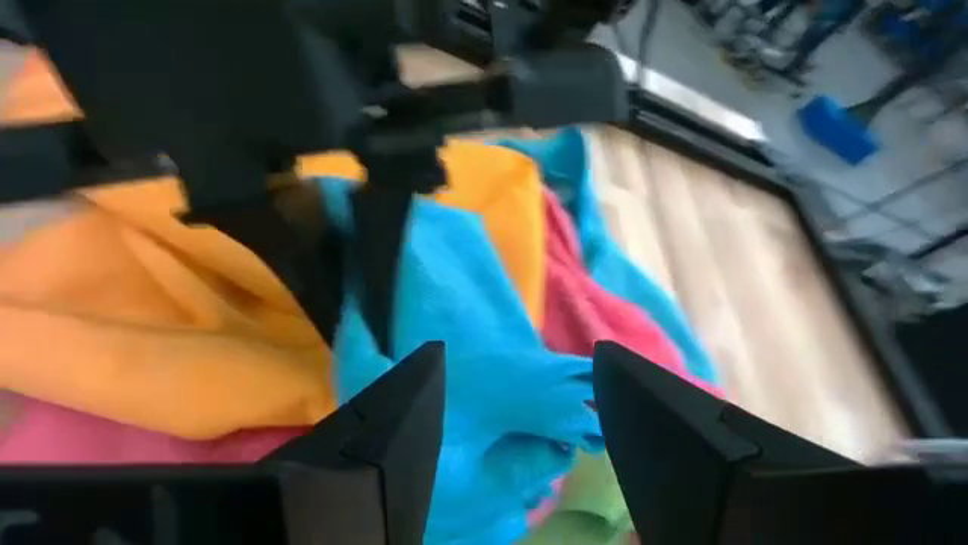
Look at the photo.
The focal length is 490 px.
Q1. In the gripper frame, what is the left/right and up/down move toward the blue microfiber towel at (560,152), in cm?
A1. 5.0 cm to the right, then 1.2 cm up

Q2. What forward distance along the gripper's pointing direction separates the fingertips from the blue microfiber towel at (560,152), in cm?
A2. about 28.7 cm

Q3. Would the gripper have to move left or right to meet the orange cloth at (159,338)?
A3. left

Q4. How far forward until the jaws are level with the orange cloth at (159,338), in cm?
A4. about 7.5 cm

